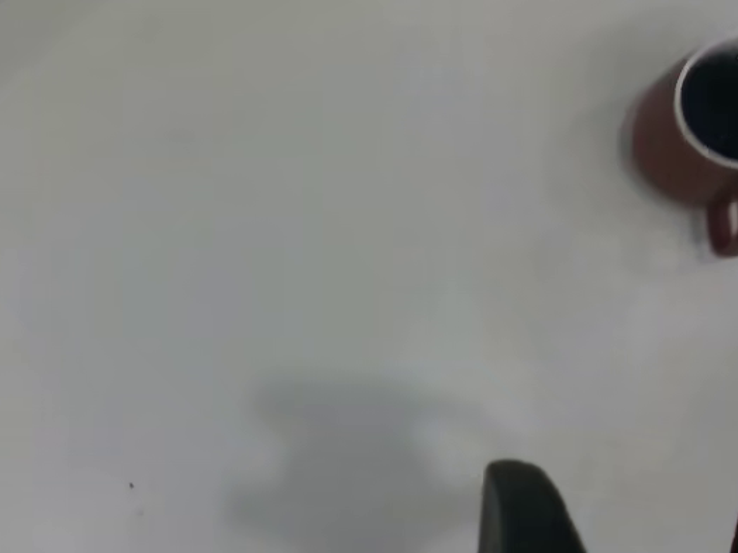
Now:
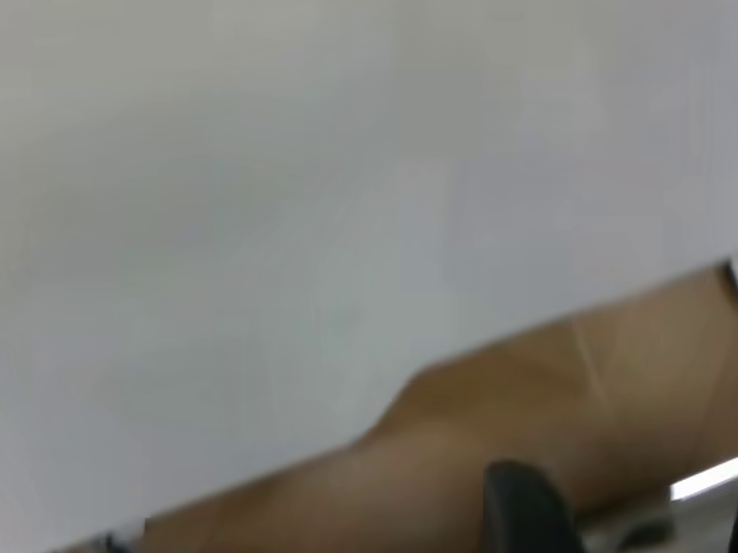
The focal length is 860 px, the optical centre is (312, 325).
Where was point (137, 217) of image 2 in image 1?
out of view
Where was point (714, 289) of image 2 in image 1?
out of view
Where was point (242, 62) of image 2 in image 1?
[408, 424]
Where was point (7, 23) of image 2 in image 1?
[223, 393]
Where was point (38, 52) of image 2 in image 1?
[248, 417]
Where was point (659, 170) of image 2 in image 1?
out of view
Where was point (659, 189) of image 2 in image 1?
out of view
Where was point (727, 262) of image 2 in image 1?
out of view
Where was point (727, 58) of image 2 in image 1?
out of view
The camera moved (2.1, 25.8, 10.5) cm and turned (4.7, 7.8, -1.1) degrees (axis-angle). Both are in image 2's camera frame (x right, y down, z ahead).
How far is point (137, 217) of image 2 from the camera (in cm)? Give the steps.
Same point in image 1: out of view, so can't triangulate
Depth by eye ≈ 45.7 cm
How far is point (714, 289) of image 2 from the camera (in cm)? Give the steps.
Same point in image 1: out of view, so can't triangulate
Depth by eye ≈ 108.7 cm
